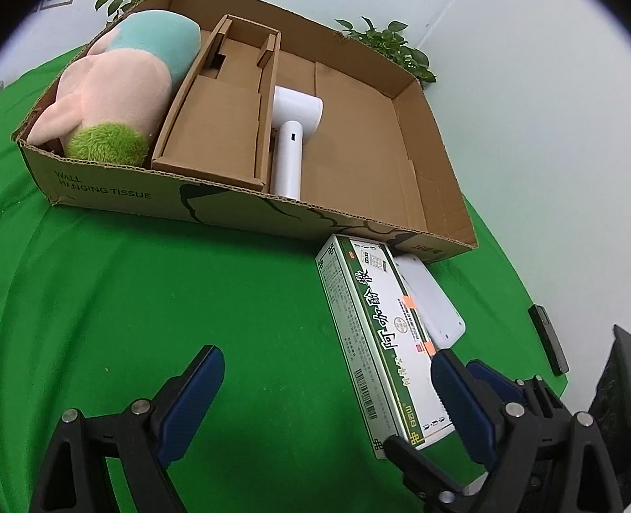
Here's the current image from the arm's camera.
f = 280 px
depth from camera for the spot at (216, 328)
Approx. 16.9 centimetres
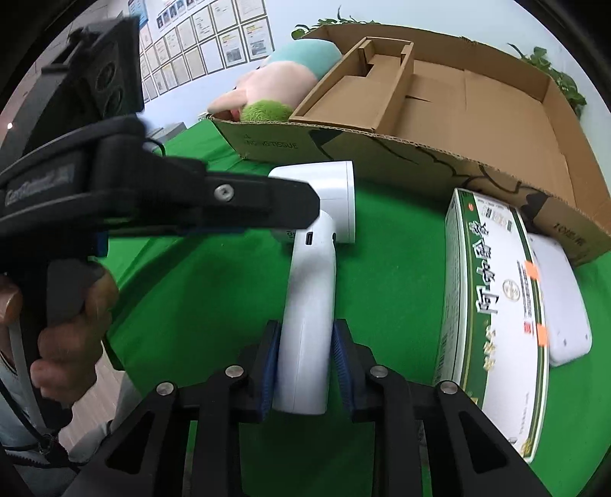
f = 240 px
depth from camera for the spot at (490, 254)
Approx. 10.3 centimetres
